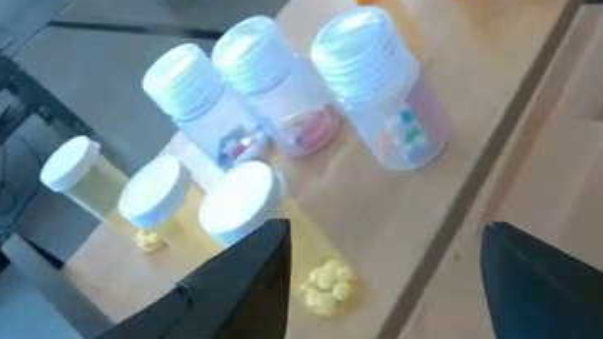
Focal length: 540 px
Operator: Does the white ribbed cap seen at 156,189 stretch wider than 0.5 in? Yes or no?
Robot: Yes.
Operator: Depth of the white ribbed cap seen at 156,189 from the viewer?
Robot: It's about 18.3 cm away.
